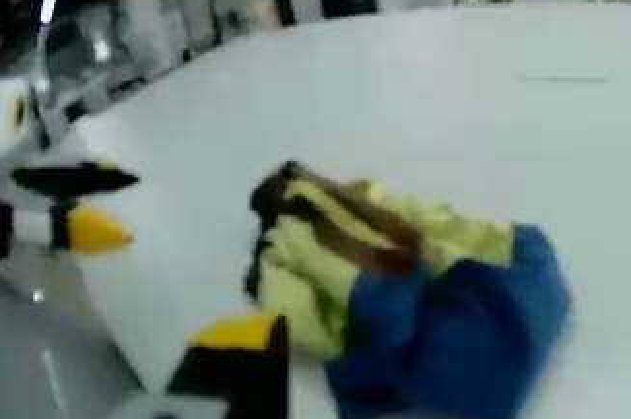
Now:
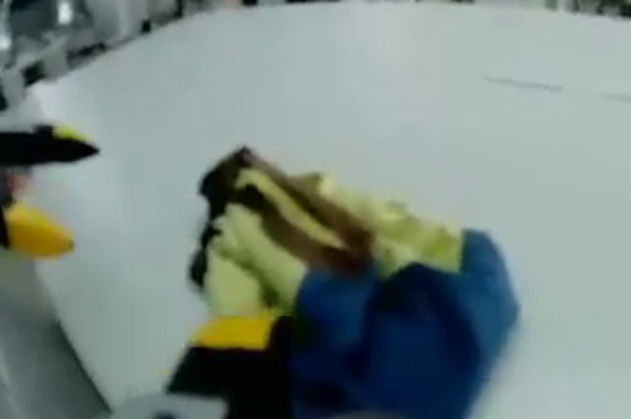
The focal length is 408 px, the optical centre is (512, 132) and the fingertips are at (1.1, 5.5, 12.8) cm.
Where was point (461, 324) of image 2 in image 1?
[512, 317]
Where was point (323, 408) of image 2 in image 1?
[375, 408]
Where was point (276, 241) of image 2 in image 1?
[327, 248]
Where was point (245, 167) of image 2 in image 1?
[293, 179]
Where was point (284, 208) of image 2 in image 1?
[334, 215]
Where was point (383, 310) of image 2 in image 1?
[433, 307]
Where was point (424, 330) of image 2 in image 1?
[474, 325]
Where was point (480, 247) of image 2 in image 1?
[530, 240]
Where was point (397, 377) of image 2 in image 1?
[448, 373]
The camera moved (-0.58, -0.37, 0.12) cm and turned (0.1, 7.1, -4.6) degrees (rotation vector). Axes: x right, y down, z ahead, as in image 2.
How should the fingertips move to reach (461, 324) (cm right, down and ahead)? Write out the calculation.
In image 1: (512, 317)
Lens distortion: too large to triangulate
Depth by eye ≈ 18.7 cm
Right of the camera ≈ -2.6 cm
Down from the camera ≈ 9.7 cm
Offset = (right, down, depth) − fingertips = (-2.6, 9.7, 18.7) − (1.1, 5.5, 12.8) = (-3.7, 4.2, 5.9) cm
Between the fingers? no
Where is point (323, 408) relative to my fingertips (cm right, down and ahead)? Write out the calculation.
In image 1: (375, 408)
Lens distortion: too large to triangulate
Depth by eye ≈ 15.7 cm
Right of the camera ≈ -9.7 cm
Down from the camera ≈ 14.2 cm
Offset = (right, down, depth) − fingertips = (-9.7, 14.2, 15.7) − (1.1, 5.5, 12.8) = (-10.8, 8.7, 2.9) cm
Between the fingers? no
